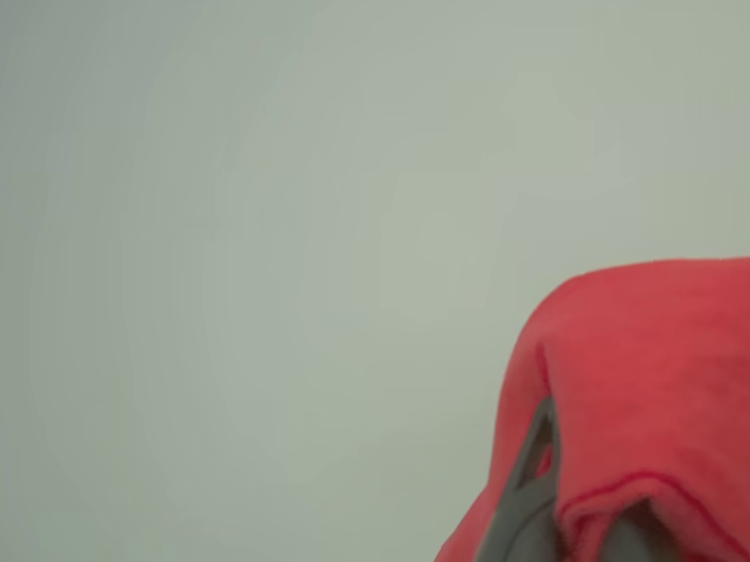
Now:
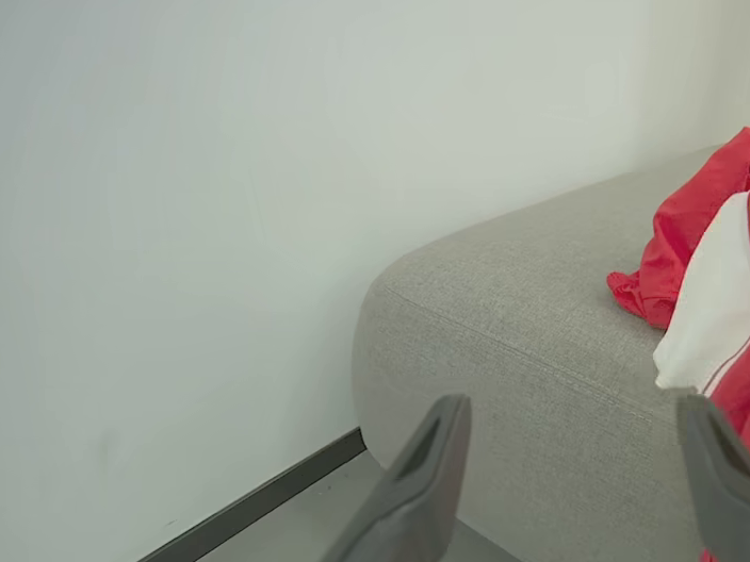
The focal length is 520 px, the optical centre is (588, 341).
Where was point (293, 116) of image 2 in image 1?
[617, 257]
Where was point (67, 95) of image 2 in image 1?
[499, 273]
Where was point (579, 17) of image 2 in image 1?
out of view
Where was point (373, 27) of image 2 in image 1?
[667, 181]
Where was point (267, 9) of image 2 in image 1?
[603, 190]
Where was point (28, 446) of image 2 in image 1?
[463, 499]
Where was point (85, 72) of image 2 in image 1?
[508, 258]
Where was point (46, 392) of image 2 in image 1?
[475, 462]
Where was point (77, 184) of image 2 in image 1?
[501, 327]
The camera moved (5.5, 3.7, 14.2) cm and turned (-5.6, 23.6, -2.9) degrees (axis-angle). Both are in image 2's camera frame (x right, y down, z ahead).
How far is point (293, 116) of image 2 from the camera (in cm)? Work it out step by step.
In image 1: (617, 257)
Lens distortion: too large to triangulate
Depth ~ 48.4 cm
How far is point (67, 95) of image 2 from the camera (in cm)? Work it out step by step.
In image 1: (499, 273)
Lens distortion: too large to triangulate
Depth ~ 34.0 cm
